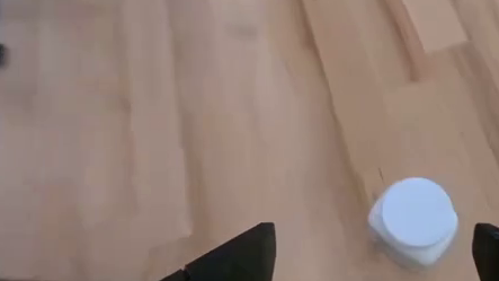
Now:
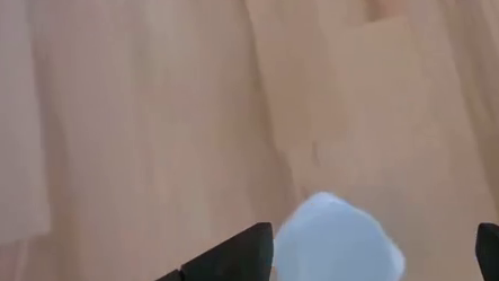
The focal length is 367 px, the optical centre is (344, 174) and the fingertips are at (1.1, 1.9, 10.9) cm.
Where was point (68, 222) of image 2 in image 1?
[204, 227]
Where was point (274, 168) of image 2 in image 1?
[350, 180]
